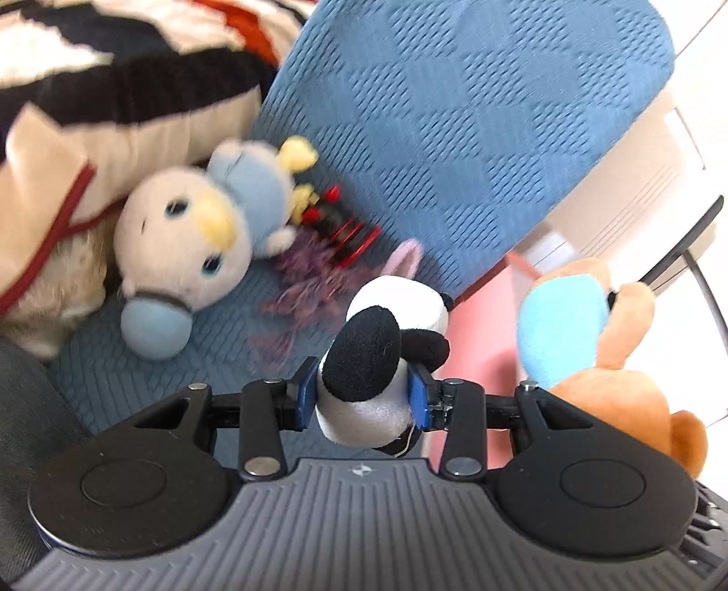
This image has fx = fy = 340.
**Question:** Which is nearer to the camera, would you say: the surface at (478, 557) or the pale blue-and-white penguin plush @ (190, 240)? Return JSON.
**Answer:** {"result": "surface at (478, 557)"}

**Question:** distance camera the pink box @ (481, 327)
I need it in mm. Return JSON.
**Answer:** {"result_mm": 412}

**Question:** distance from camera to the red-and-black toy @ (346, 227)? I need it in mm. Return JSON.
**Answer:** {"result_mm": 408}

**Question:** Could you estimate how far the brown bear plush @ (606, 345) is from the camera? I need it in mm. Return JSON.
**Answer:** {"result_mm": 172}

